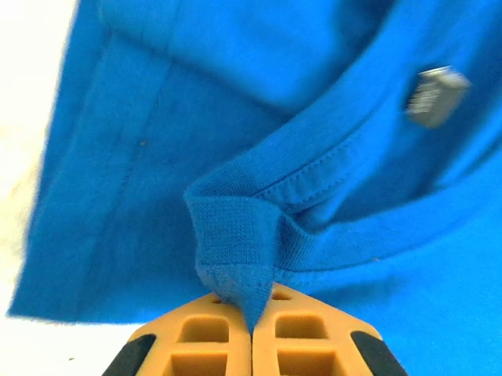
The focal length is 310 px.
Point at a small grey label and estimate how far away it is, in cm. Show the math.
Location: (435, 94)
Endpoints: (418, 124), (451, 67)
Span in the image = √((451 - 418)² + (124 - 67)²) = 66 px
Real span ≈ 2.2 cm
Distance = focal length · real span / span in the image = 310 · 2.2 / 66 = 10.3 cm
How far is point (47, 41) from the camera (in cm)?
9.1
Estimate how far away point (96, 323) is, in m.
0.107
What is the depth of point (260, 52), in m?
0.095
